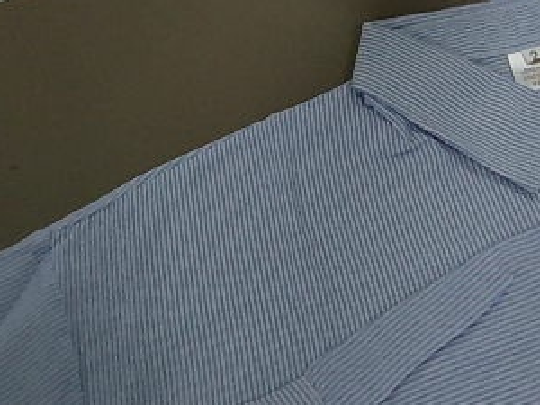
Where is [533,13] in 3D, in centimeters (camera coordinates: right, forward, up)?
(14.2, 44.4, 10.2)

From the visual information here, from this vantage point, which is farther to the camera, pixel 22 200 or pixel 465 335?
pixel 22 200

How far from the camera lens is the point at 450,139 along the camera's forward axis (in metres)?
0.416

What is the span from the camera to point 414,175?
415 millimetres

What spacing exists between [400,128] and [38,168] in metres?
0.190

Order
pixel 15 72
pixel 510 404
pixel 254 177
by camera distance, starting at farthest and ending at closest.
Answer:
pixel 15 72 → pixel 254 177 → pixel 510 404

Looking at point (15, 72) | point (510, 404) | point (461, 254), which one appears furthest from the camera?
point (15, 72)

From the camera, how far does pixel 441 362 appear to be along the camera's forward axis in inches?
14.72

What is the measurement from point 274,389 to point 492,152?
0.156 meters

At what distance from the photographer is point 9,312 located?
0.401 meters

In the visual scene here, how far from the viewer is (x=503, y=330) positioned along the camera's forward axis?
1.236 feet

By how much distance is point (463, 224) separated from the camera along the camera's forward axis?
402mm

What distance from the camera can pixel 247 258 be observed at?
404 mm

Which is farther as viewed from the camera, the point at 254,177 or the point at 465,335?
the point at 254,177

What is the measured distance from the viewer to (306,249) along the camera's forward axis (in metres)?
0.403

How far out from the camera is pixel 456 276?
0.387 metres

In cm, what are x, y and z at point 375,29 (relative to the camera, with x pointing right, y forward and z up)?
(5.7, 44.6, 9.4)

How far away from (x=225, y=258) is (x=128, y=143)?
8.6 centimetres

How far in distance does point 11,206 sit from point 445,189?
0.722 ft

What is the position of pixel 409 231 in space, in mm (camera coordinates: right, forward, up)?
(67, 403, -13)

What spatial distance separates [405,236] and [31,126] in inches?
8.18

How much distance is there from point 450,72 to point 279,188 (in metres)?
0.108

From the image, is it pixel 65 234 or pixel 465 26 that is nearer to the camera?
pixel 65 234
